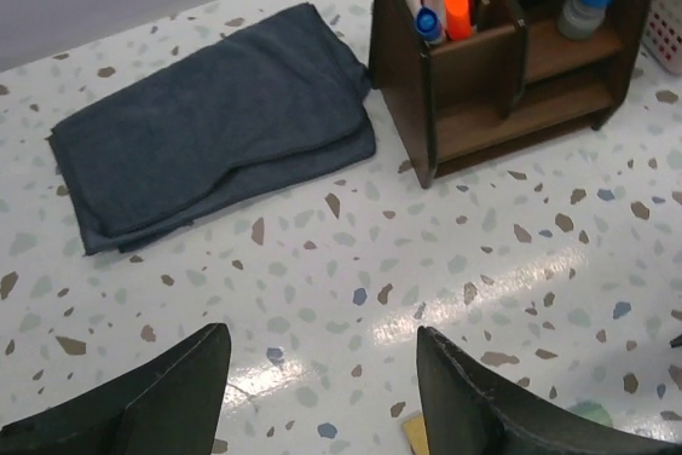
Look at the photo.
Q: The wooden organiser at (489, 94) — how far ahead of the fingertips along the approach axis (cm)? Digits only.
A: 29.7
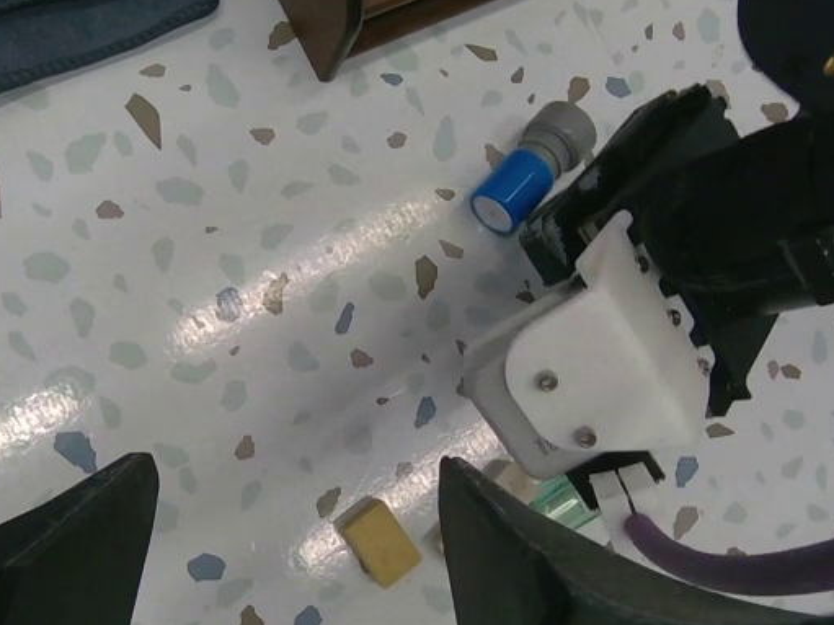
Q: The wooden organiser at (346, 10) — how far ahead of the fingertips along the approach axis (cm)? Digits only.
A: 19.6
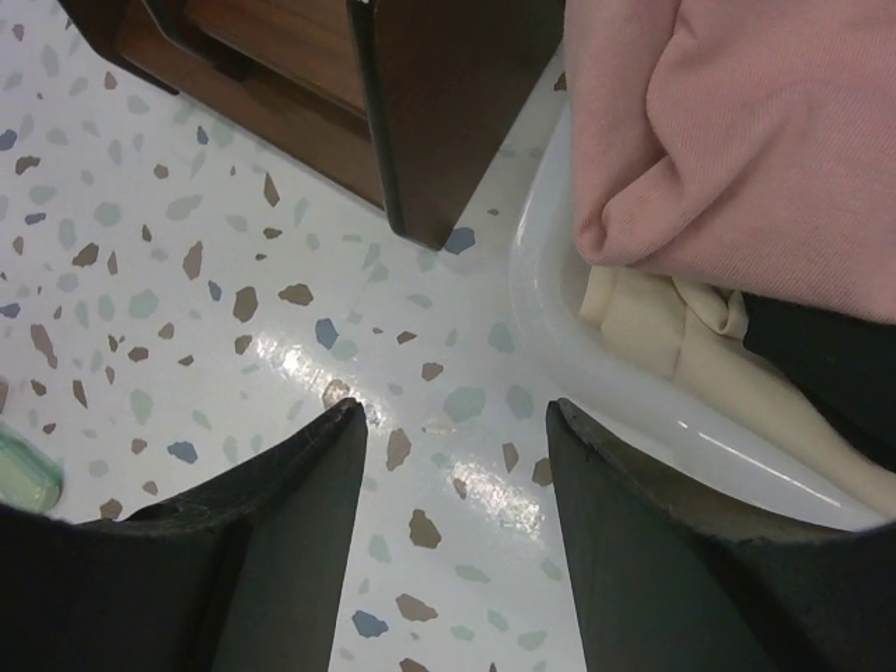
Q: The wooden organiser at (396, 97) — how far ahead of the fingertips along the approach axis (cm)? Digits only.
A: 7.7
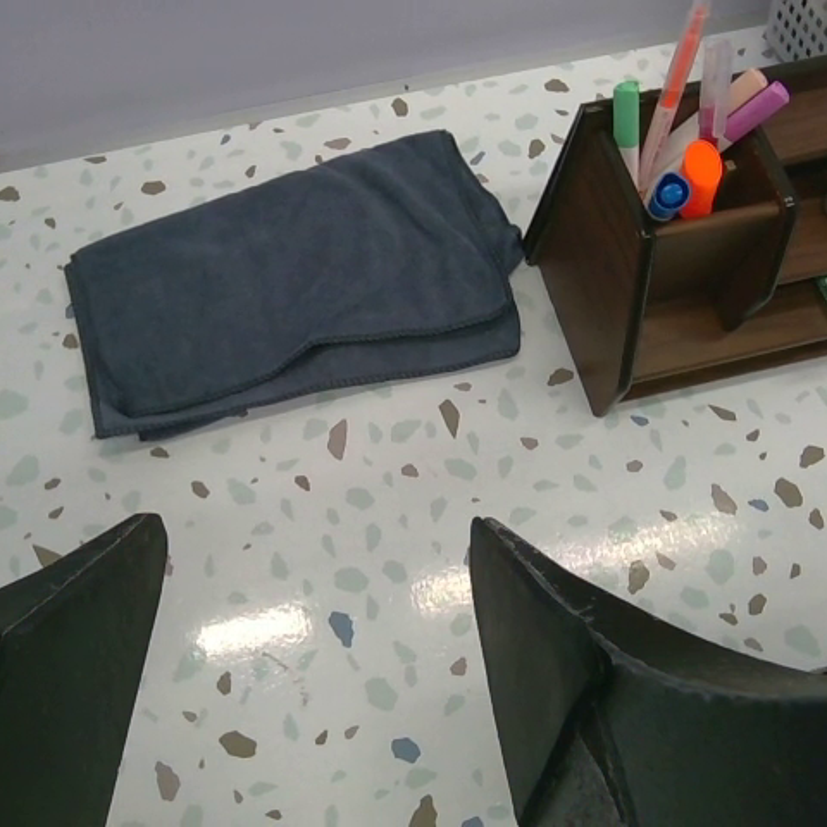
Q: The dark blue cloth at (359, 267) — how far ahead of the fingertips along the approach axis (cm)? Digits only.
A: 30.9
